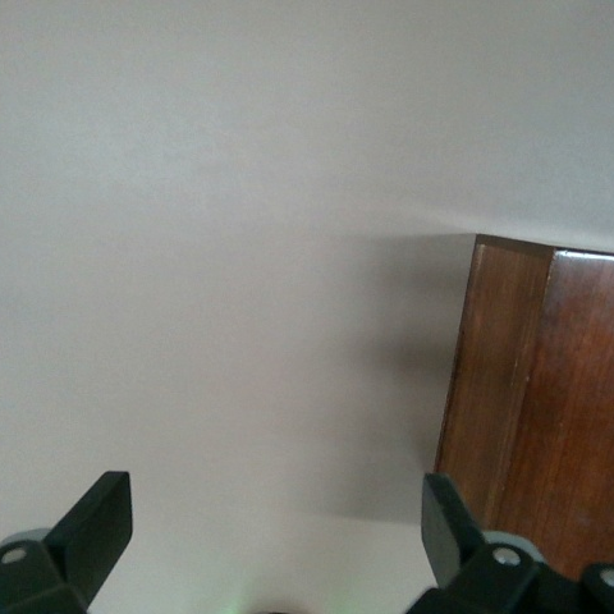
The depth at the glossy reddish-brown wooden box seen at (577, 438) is 0.433 m.
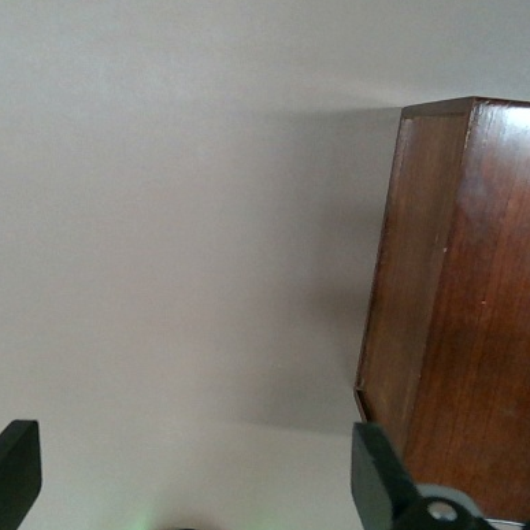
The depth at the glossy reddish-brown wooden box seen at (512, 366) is 0.419 m.
